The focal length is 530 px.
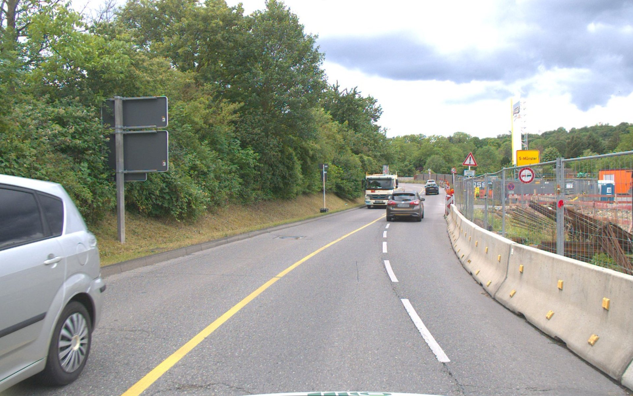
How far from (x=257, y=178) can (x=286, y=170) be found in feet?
12.5

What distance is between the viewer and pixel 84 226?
14.7 feet

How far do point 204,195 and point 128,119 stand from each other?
4991 millimetres

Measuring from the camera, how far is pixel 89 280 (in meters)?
4.31

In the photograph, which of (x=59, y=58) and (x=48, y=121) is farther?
(x=59, y=58)

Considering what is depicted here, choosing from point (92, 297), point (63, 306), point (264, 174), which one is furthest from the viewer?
point (264, 174)

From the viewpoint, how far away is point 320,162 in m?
36.6

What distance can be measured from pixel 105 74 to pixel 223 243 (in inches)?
223

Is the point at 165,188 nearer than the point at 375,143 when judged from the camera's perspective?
Yes

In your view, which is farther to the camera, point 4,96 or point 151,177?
point 151,177

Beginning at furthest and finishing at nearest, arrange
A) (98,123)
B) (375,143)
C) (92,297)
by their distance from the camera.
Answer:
1. (375,143)
2. (98,123)
3. (92,297)

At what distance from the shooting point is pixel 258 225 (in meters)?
20.6

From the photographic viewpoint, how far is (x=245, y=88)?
27296mm

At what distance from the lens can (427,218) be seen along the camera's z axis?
93.5 feet

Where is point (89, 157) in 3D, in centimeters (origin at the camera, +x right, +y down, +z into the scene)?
(-554, -84, 1273)

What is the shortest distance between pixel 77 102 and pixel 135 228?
11.7 feet

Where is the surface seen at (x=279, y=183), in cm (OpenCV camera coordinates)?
(-231, -57, 2899)

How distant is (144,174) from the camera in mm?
13726

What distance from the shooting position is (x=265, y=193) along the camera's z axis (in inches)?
1114

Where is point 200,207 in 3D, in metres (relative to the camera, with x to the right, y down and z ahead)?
(-4.44, 0.44, 19.46)

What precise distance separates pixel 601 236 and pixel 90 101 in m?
12.5

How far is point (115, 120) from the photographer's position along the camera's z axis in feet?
45.4

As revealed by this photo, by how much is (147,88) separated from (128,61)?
1.57 metres
